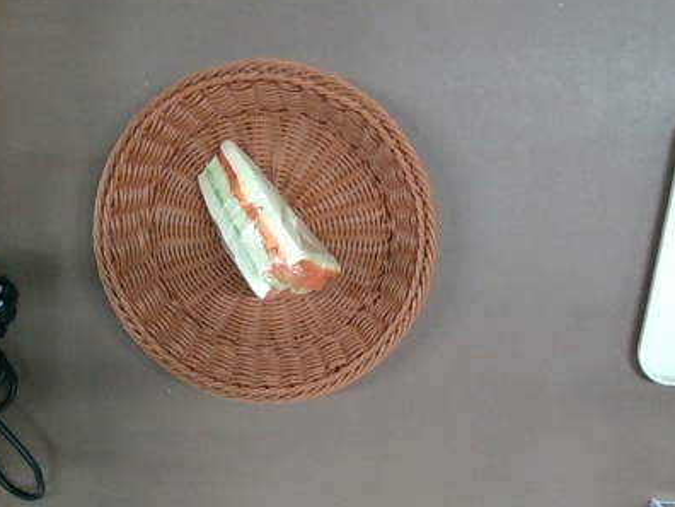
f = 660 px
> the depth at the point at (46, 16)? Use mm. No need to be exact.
594 millimeters.
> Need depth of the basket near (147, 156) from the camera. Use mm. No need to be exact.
574 millimeters.
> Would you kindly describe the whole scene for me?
A round, reddish-brown woven basket sits on a plain grey-brown surface, with an item that looks like a wrapped sandwich inside it. A black cable is partly visible at the left edge, and part of a white object with a rounded corner can be seen at the right edge.
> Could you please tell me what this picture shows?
The picture shows a round brown wicker basket, seen from above, holding what looks like a wrapped sandwich.
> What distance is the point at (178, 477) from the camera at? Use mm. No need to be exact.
661 millimeters.
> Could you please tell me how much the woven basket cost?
I'm sorry, but the basket's price can't be told from this photo.
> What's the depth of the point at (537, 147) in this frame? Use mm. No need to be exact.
607 millimeters.
